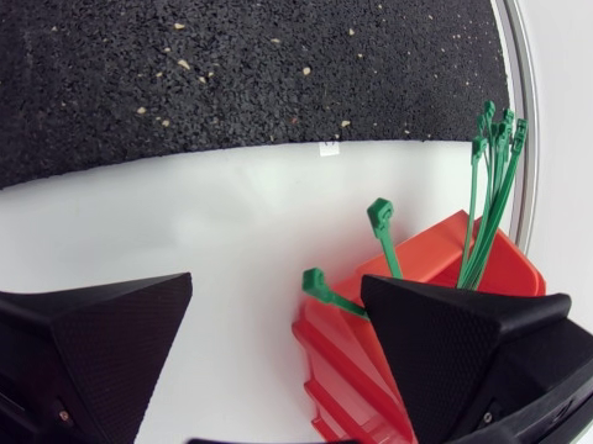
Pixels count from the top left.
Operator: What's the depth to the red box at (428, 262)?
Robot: 14 centimeters
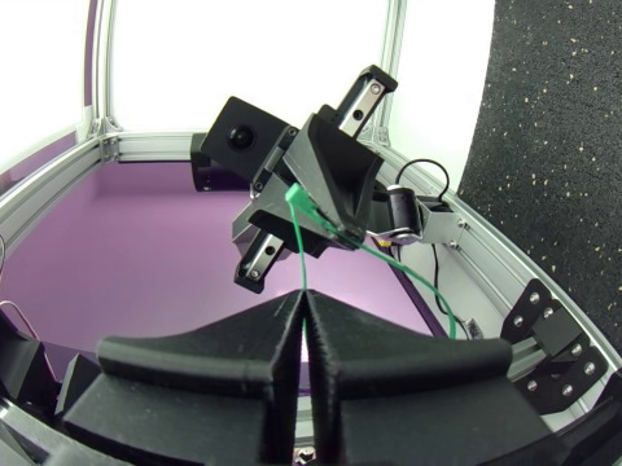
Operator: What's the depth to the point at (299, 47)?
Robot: 63 centimeters
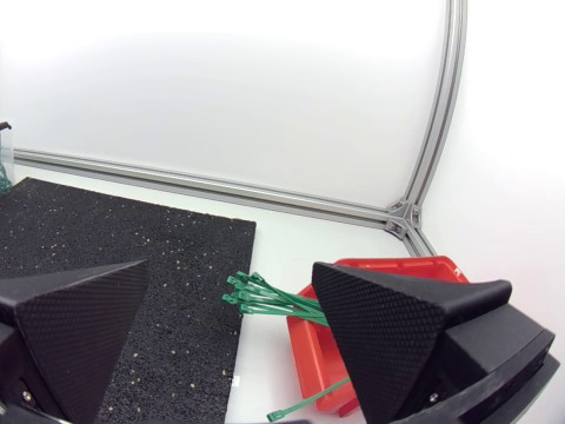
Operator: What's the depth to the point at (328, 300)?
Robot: 9 centimeters
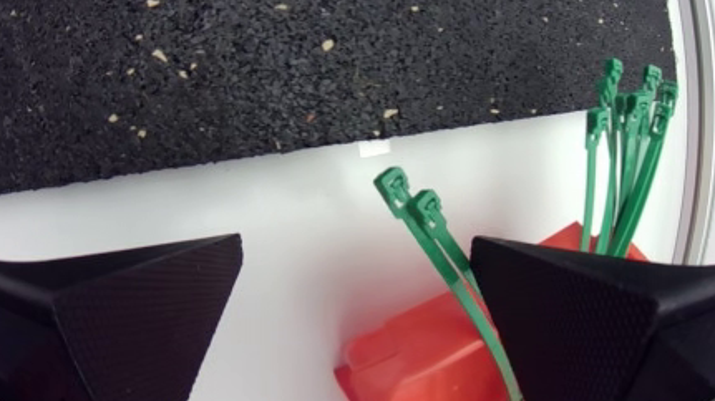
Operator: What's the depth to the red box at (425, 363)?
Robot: 12 centimeters
